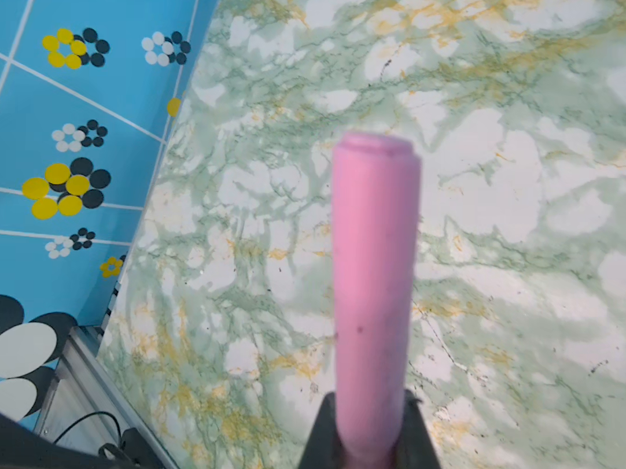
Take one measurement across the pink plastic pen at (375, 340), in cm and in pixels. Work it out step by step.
True size ~ 1.2 cm
Edge pixels: (336, 339), (408, 342)
Size in pixels = sqrt((408 - 336)**2 + (342 - 339)**2) = 72 px
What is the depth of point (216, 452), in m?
0.397
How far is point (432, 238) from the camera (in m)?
0.319
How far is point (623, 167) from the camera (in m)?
0.260
